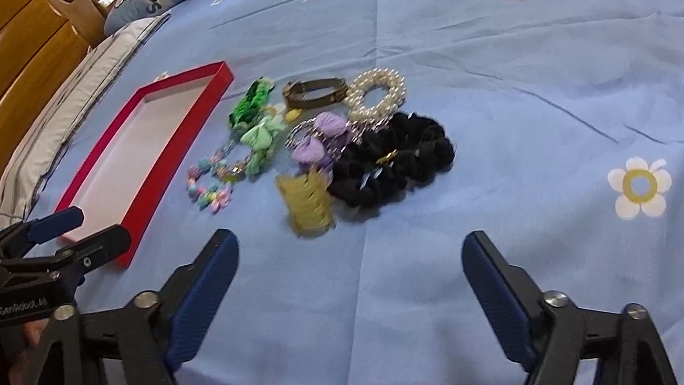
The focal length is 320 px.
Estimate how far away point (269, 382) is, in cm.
14.0
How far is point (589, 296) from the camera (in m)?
0.12
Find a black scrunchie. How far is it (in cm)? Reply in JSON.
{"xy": [401, 155], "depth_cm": 20.5}
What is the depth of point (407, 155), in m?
0.20
